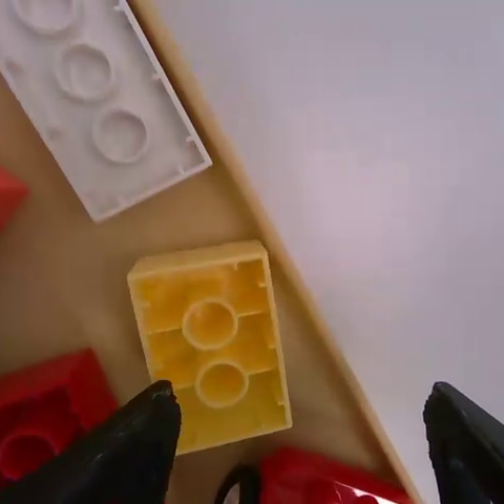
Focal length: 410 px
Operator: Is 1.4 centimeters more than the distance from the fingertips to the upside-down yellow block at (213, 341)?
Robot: No
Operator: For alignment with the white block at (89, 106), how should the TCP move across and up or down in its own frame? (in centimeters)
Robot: Move 5.0 centimeters to the left and 6.2 centimeters up.
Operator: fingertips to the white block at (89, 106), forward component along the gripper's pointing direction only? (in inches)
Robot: 1.3 inches in the pointing direction.
